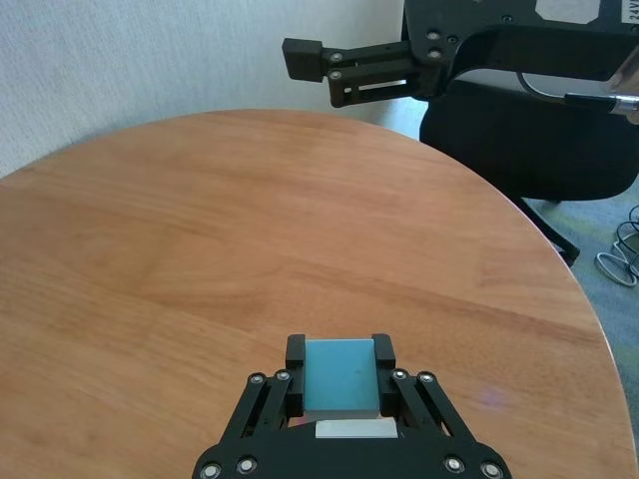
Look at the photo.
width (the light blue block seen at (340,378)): 2.8 cm
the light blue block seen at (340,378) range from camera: 15.4 cm
